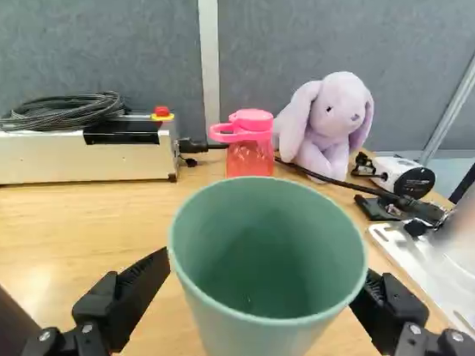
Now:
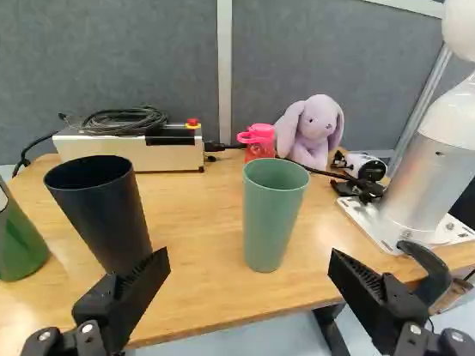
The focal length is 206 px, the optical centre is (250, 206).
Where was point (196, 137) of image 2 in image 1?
[161, 133]
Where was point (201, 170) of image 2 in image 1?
[172, 179]
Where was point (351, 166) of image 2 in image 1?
[384, 175]
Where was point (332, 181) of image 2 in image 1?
[358, 197]
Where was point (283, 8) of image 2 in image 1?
out of view
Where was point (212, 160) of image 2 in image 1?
[191, 165]
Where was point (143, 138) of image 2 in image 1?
[81, 135]
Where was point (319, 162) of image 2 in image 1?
[337, 169]
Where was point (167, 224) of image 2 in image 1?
[94, 276]
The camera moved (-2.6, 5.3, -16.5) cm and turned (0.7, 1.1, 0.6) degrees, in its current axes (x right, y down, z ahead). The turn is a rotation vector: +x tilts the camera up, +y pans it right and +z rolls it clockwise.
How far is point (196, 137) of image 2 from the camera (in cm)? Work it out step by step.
Match in image 1: (161, 133)
Lens distortion: small
With the camera's turn undone = (161, 133) rotated by (-0.7, -1.1, -0.6) degrees = (156, 136)
Disparity in x = 156 − 196 = -40 px
Pixels from centre = 156 − 250 = -94 px
Depth = (focal length × move right − pixels from centre × move ahead) / disparity = (206 × (-2.6) − (-94) × (-16.5)) / (-40) = (-535.6 − 1551) / (-40) = -2086.6 / (-40) = 52.2 cm
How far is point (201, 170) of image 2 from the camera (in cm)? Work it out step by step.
Match in image 1: (172, 179)
Lens distortion: small
With the camera's turn undone = (172, 179) rotated by (-0.7, -1.1, -0.6) degrees = (167, 182)
Disparity in x = 167 − 201 = -34 px
Pixels from centre = 167 − 250 = -83 px
Depth = (focal length × move right − pixels from centre × move ahead) / disparity = (206 × (-2.6) − (-83) × (-16.5)) / (-34) = (-535.6 − 1369.5) / (-34) = -1905.1 / (-34) = 56.0 cm
